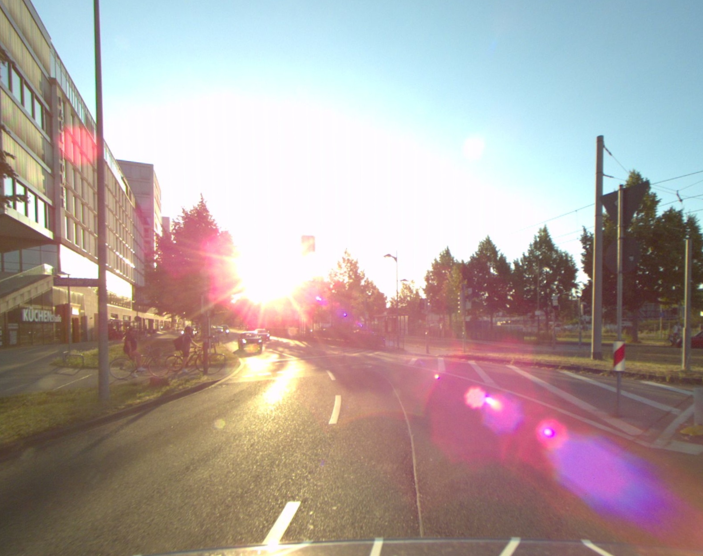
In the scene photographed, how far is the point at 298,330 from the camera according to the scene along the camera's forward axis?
2187 inches

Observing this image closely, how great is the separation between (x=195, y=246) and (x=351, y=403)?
26.5m

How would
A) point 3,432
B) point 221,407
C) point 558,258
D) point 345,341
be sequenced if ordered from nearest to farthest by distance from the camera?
point 3,432 < point 221,407 < point 345,341 < point 558,258

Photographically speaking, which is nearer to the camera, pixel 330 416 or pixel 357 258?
pixel 330 416

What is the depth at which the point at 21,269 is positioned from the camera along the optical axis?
4037 centimetres

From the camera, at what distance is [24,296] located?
33856mm

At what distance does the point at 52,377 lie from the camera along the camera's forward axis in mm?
15206

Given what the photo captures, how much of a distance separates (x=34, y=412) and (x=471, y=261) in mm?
51855

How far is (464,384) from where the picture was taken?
437 inches

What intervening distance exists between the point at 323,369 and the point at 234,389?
4.83 metres

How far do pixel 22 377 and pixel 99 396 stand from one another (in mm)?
6866

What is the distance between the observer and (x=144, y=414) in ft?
28.3

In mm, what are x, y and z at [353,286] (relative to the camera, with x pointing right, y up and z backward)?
(391, -893, -37295)

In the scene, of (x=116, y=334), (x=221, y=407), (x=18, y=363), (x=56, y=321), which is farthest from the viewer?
(x=116, y=334)

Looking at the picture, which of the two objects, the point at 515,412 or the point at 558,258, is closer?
the point at 515,412

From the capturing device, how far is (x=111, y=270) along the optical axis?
209ft

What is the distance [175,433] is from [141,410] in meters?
2.32

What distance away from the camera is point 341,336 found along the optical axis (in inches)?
1460

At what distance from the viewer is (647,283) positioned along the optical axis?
33.5 metres

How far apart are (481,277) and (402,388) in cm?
4227

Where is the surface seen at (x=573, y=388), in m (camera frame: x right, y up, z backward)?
(5.68, -2.81, -9.60)

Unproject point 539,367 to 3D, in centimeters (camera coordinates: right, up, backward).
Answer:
(666, -312, -1344)

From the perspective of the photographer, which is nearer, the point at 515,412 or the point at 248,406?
the point at 515,412
